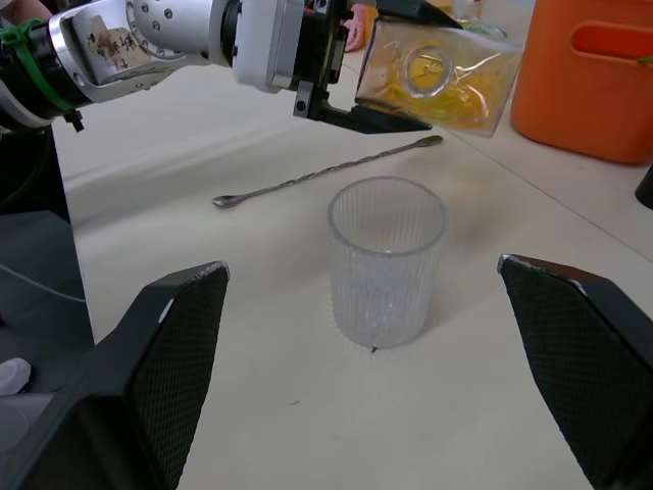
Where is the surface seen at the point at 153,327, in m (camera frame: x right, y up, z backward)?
(-0.028, -0.014, -0.065)

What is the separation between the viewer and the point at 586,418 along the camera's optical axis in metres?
0.072

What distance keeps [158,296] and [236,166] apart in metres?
0.362

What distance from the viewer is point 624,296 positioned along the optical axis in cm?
7.1

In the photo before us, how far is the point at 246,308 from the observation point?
0.969ft

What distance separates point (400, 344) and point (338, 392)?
54 mm

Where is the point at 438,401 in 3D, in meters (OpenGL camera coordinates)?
(0.069, -0.098, -0.244)

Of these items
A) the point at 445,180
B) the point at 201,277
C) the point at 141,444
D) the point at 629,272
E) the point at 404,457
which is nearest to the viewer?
the point at 141,444

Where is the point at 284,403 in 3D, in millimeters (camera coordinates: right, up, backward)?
(-26, -100, -246)

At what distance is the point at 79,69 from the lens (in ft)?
0.864

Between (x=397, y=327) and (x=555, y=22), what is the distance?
0.301 metres

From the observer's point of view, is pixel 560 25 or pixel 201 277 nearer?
pixel 201 277

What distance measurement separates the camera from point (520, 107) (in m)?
0.412

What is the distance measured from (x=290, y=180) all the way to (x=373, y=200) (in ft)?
0.523

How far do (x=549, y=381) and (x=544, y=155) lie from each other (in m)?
0.399

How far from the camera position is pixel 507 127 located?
0.458 meters

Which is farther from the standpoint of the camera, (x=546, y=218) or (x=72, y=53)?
(x=546, y=218)

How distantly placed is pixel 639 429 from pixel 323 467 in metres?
0.192

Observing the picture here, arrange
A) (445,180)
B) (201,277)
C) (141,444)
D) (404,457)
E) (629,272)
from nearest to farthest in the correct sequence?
1. (141,444)
2. (201,277)
3. (404,457)
4. (629,272)
5. (445,180)

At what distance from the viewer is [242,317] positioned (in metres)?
0.290

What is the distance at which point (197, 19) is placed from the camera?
242mm

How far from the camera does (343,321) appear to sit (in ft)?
0.882

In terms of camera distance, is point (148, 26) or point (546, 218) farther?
point (546, 218)
